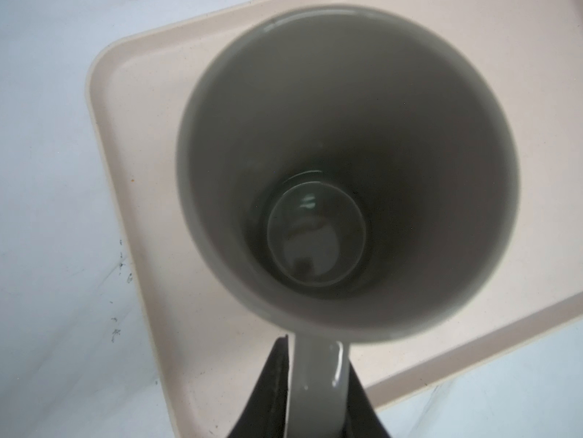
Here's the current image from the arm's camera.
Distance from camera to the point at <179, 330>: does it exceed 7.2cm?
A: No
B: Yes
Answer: B
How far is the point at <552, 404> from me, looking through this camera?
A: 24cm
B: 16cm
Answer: B
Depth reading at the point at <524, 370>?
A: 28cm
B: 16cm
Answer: B
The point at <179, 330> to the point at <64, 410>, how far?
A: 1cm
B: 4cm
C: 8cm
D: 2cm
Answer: C
